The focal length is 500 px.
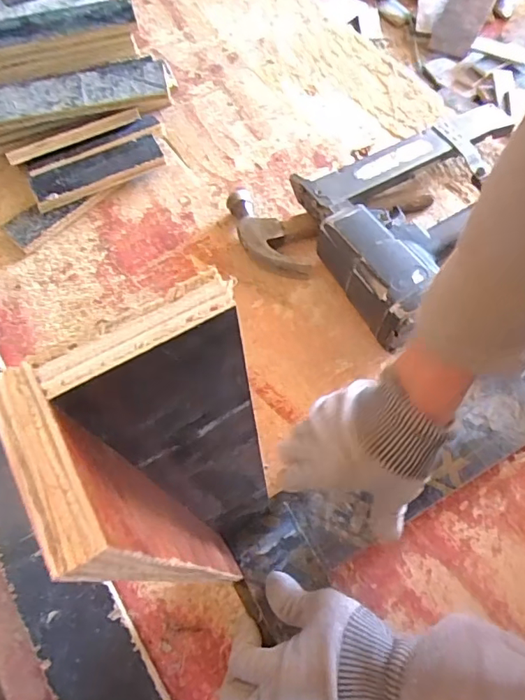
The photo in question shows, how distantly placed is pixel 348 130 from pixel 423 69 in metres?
1.32

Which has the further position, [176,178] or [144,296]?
[176,178]

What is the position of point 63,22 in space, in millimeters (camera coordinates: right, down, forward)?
(-257, -424, 650)

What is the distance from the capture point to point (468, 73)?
5.421ft

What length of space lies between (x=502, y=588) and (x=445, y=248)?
0.34 meters

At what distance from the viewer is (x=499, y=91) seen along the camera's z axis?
63.45 inches

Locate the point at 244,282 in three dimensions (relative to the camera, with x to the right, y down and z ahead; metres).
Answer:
(-0.021, -0.078, 0.584)

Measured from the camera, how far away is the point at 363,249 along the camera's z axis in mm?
507

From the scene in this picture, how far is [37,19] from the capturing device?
2.123 feet

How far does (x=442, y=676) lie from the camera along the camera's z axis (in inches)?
11.97

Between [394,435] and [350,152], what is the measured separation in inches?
17.74

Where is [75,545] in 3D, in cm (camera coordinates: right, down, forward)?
(-3.7, 3.9, 9.9)

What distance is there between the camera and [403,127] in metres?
0.69

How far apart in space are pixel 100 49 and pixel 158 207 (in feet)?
0.78

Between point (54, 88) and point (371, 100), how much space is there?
427 mm

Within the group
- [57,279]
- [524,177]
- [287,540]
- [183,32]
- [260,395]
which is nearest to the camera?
[524,177]

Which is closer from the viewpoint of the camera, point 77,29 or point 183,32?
point 77,29

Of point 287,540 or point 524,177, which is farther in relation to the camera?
point 287,540

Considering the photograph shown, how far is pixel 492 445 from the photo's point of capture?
479mm

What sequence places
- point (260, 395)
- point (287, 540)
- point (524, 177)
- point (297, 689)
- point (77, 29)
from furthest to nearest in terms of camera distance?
1. point (77, 29)
2. point (260, 395)
3. point (287, 540)
4. point (297, 689)
5. point (524, 177)

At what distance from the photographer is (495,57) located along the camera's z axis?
165.8cm

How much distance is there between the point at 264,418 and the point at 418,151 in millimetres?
371

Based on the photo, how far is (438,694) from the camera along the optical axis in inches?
11.88
